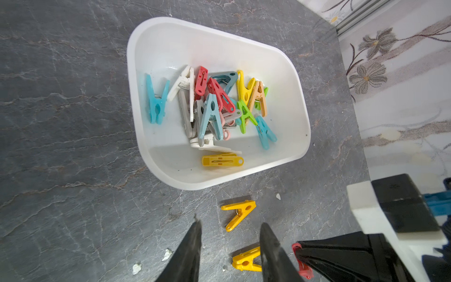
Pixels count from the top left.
**Question:** If my eyes are on the yellow clothespin at pixel x=245, y=207 and I'm where the camera is, should I glance right or left to spot the blue clothespin at pixel x=157, y=102?
**Answer:** Left.

**Question:** If the blue clothespin at pixel x=157, y=102 and the yellow clothespin at pixel x=245, y=207 traded places, would the blue clothespin at pixel x=157, y=102 end up to the left or right of the yellow clothespin at pixel x=245, y=207?
**Answer:** Right.

**Question:** Suppose the gripper picks items starting from the bottom of the frame and working up. Which of the yellow clothespin at pixel x=245, y=207 or the yellow peg at pixel x=245, y=92 does it pick second?
**Answer:** The yellow peg.

